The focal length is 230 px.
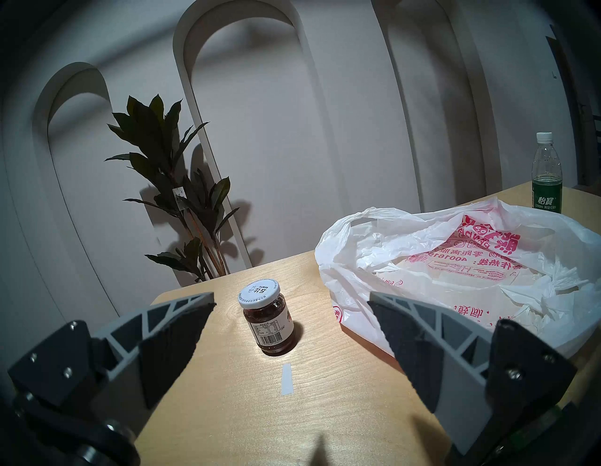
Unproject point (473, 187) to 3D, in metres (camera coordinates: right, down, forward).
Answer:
(1.508, -0.375, 1.768)

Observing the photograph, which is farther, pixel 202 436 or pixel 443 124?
pixel 443 124

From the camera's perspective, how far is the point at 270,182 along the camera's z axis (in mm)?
1636

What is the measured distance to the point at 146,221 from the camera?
161.1 cm

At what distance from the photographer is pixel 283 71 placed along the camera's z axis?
1.447 m

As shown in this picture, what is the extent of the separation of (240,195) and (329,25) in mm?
1253

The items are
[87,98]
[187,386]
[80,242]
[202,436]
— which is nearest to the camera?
[202,436]

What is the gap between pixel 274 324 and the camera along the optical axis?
11.09 inches

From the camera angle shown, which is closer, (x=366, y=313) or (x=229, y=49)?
(x=366, y=313)

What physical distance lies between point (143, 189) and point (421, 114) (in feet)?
6.712

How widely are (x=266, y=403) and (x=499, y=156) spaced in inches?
86.77

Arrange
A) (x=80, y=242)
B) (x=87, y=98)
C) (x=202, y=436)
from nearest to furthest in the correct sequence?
1. (x=202, y=436)
2. (x=87, y=98)
3. (x=80, y=242)

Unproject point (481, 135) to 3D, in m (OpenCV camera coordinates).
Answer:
(1.514, -0.788, 1.620)

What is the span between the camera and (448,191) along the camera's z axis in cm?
175.8

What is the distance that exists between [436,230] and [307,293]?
0.911 ft

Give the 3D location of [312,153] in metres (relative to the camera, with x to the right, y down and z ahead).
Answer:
(0.113, -0.555, 1.602)

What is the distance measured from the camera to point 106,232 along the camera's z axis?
5.280ft

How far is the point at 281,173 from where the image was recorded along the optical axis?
5.327ft

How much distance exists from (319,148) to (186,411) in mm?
1607

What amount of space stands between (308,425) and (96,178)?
2.084 m

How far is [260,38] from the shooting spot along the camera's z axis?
137.4 centimetres

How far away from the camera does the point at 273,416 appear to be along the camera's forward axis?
214 millimetres

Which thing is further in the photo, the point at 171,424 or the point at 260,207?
the point at 260,207
